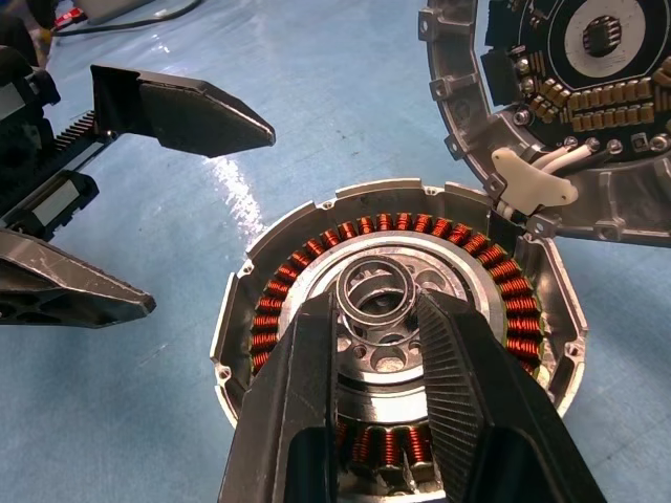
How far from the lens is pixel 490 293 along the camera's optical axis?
0.352 ft

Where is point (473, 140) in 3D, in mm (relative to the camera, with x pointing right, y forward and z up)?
(41, 118, 32)

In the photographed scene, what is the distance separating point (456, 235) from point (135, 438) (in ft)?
0.41

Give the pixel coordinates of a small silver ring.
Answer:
(377, 290)

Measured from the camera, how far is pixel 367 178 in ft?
0.66

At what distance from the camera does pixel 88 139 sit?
0.15m

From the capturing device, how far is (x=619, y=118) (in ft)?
0.30

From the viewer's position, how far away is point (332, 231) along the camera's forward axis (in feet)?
0.44

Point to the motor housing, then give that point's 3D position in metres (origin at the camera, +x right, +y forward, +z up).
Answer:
[392,346], at (0.015, 0.101, -0.023)

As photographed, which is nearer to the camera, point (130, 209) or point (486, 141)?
point (486, 141)

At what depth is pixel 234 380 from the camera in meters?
0.11

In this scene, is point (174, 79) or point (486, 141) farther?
point (174, 79)

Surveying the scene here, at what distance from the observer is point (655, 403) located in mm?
113

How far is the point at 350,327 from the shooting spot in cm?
10.5

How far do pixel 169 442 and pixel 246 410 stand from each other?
0.296 feet

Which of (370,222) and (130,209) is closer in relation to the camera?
(370,222)

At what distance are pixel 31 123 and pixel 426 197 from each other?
5.14 inches

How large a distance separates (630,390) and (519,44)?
0.327 feet

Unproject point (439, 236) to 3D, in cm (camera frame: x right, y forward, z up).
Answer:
(3.3, 12.4, 0.5)
